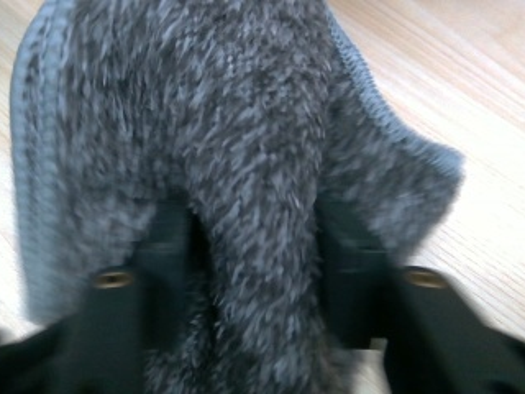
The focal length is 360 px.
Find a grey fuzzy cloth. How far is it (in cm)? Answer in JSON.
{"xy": [240, 123], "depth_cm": 7.8}
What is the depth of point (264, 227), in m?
0.077
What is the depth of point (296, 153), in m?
0.078
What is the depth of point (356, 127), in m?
0.098
